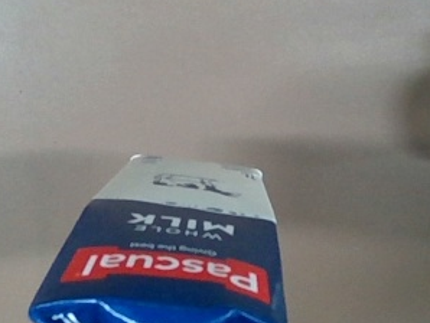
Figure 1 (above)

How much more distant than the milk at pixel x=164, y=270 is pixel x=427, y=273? 0.379 meters.
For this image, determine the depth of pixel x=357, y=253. 0.517 meters.
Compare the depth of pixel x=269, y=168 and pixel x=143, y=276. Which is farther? Pixel x=269, y=168.
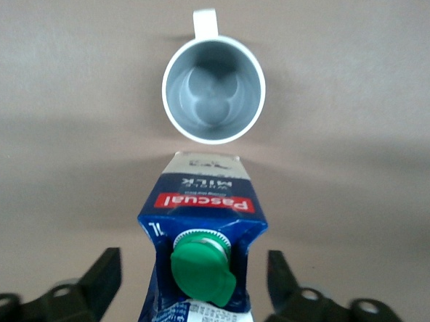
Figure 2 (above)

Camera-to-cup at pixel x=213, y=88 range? 0.310 meters.
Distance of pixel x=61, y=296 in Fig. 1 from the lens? 0.134 meters.
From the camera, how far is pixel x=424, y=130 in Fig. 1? 0.497 meters.
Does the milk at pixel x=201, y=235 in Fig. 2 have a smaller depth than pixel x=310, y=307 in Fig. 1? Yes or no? Yes.
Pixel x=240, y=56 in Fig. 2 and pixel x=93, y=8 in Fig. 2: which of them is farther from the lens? Pixel x=93, y=8 in Fig. 2.
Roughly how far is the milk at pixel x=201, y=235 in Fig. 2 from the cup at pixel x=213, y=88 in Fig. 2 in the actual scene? 0.206 meters.
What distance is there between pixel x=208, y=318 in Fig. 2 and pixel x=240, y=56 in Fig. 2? 0.191 meters.
